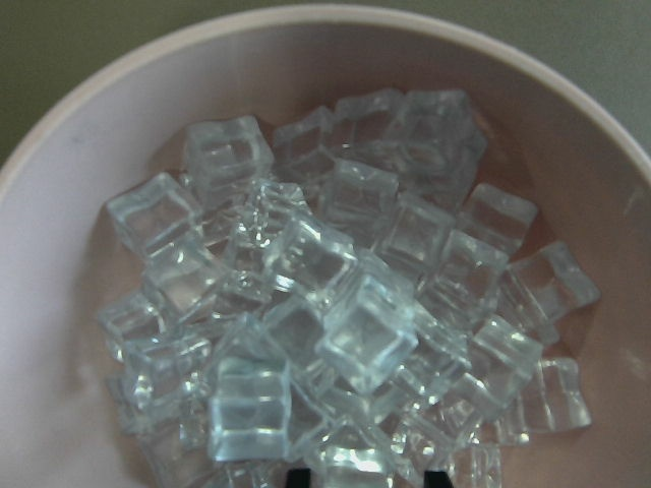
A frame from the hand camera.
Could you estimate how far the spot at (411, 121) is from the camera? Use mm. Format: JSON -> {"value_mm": 142}
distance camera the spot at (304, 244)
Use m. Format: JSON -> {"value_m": 0.151}
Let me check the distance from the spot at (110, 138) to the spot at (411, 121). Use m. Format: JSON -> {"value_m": 0.086}
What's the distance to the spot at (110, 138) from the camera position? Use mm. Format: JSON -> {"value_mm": 130}
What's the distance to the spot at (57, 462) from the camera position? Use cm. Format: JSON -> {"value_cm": 15.4}
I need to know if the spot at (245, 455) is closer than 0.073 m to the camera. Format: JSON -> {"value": false}
